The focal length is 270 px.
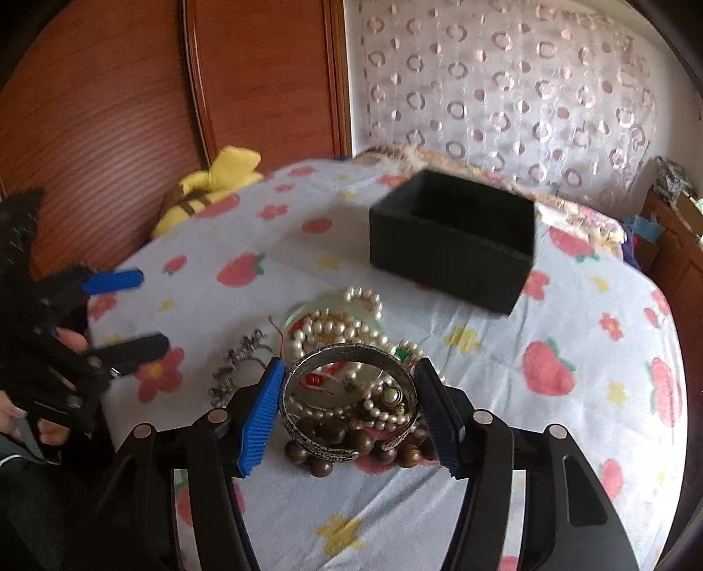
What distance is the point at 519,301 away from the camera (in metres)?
0.198

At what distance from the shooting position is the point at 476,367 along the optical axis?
0.160 meters

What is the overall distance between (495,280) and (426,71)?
2079 mm

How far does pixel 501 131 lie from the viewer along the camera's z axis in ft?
4.645

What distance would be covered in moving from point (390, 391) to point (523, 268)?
0.376ft

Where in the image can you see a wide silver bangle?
(347, 350)

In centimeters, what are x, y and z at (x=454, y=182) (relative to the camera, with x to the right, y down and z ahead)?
(11.1, -12.0, 25.3)

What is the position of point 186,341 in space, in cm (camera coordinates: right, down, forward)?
(-13.2, 3.6, 18.7)

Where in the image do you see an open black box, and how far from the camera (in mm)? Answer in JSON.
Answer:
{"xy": [448, 255], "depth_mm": 179}

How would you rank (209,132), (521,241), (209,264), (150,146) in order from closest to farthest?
(521,241)
(209,264)
(150,146)
(209,132)

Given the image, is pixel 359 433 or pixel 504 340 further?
pixel 504 340

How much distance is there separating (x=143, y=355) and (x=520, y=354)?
0.239 m

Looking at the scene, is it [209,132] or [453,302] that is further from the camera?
[209,132]

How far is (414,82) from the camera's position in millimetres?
1504

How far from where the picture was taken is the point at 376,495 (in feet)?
0.364

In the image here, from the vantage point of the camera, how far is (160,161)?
1.960ft

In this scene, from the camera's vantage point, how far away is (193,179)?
1.835ft

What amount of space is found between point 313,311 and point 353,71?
2360 mm

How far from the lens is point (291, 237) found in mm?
280
